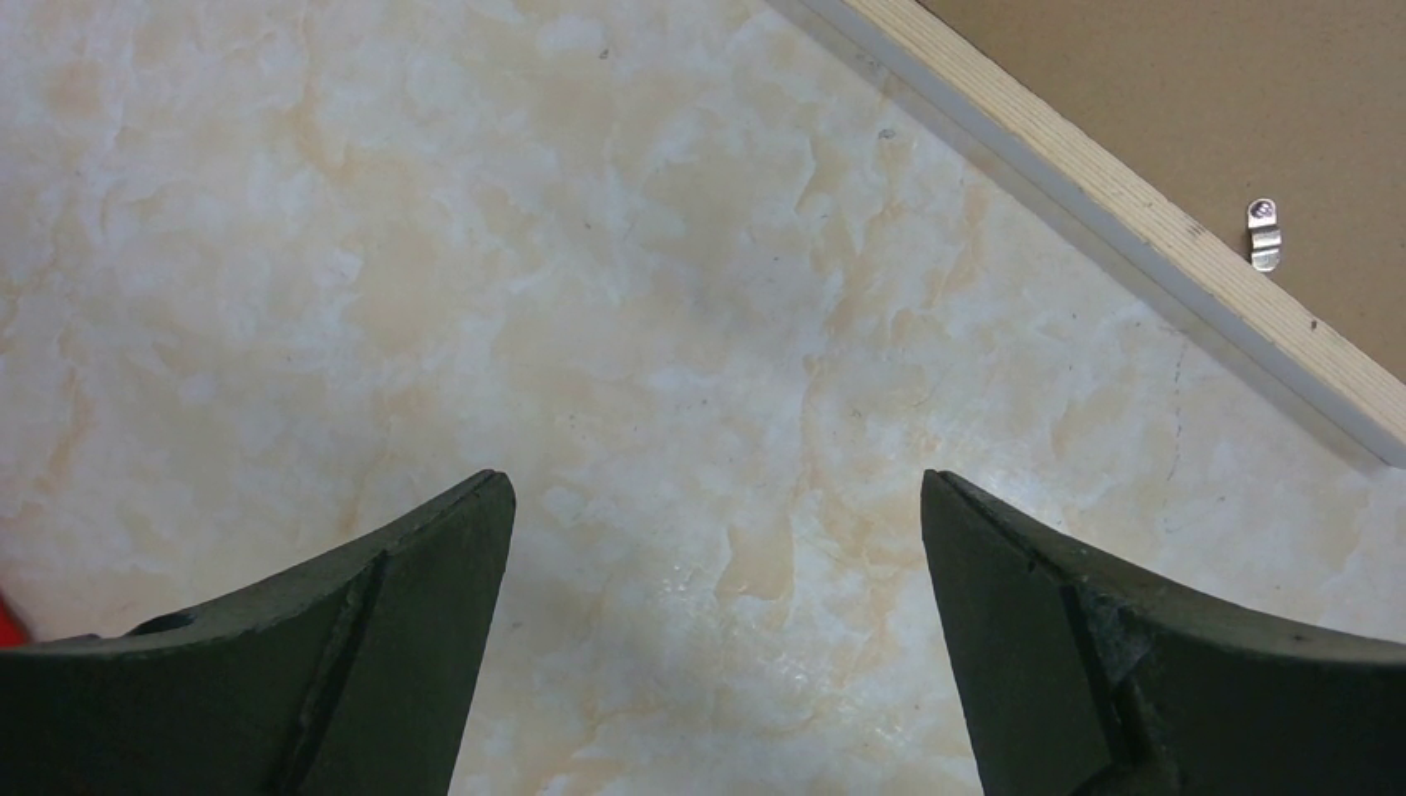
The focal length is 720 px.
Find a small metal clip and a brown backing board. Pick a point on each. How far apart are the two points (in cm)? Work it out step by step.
Small metal clip: pixel (1267, 239), depth ≈ 23.0 cm
Brown backing board: pixel (1237, 95), depth ≈ 23.0 cm
Offset across the image ≈ 4.8 cm
Depth offset = 23.0 − 23.0 = 0.0 cm
Total distance = √(offset across the image² + depth offset²) = √(4.8² + 0.0²) = 4.8 cm
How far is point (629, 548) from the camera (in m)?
0.281
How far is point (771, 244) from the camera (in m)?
0.265
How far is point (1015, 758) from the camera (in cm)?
10.2
